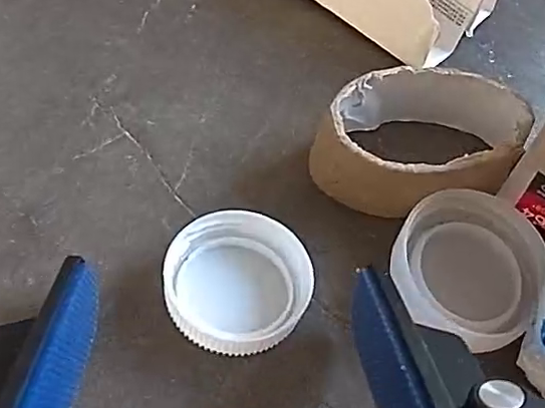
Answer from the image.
How wide is the white bottle cap at pixel column 238, row 278, for grasping purposes?
Answer: 3.2cm
How far off is the white bottle cap at pixel column 238, row 278 from whoever took this picture?
Answer: 12.9cm
